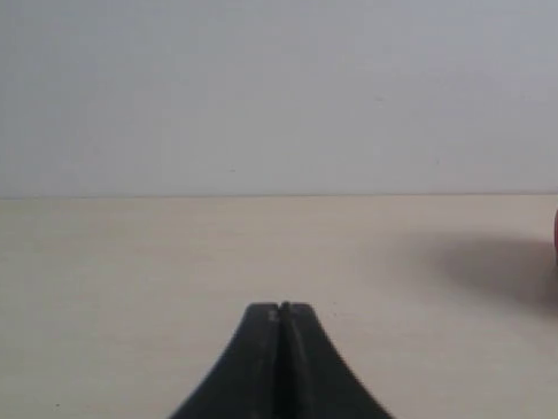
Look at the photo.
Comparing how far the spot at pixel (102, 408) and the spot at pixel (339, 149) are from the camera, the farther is the spot at pixel (339, 149).
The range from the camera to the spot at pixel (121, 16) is 59.7 cm.
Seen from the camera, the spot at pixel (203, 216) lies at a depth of 65.1 cm.
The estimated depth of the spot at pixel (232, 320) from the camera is 47.4 cm.
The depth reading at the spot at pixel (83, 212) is 65.7 cm.
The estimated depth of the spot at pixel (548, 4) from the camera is 61.1 cm.
